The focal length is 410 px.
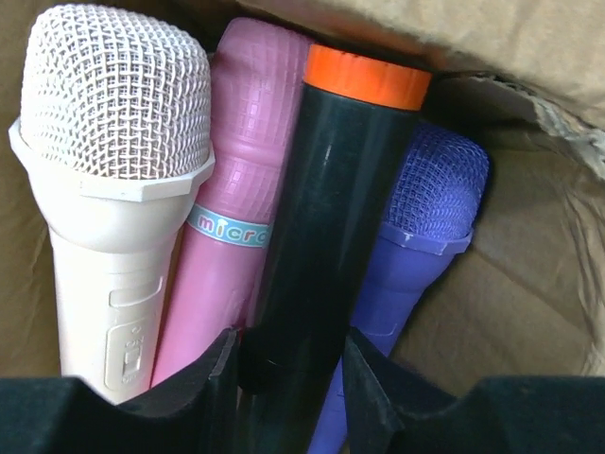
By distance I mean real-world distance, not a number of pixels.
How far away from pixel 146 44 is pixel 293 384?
96 mm

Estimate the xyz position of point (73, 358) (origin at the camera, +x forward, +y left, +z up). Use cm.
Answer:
(13.1, 7.5, -4.3)

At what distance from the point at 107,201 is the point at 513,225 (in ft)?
0.381

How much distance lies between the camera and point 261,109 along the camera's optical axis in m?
0.110

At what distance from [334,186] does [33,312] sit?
0.120 metres

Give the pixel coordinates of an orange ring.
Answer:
[367, 78]

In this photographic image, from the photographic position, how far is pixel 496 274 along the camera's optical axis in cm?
13.1

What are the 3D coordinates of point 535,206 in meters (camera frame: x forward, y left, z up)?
(0.121, -0.069, 0.006)

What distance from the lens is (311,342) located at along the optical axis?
11.5 centimetres

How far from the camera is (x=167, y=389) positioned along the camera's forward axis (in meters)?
0.082

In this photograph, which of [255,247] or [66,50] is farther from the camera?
[255,247]

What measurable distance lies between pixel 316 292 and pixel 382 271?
0.102 feet

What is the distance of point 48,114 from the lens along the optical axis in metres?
0.090

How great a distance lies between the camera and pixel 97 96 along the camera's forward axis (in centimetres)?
8.9

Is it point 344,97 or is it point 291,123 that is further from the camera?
point 291,123

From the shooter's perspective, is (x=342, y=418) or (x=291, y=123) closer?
(x=291, y=123)

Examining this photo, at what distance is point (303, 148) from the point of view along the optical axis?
101mm

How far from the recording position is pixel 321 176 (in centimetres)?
10.0

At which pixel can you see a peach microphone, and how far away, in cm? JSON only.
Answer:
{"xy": [113, 170], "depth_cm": 9.4}
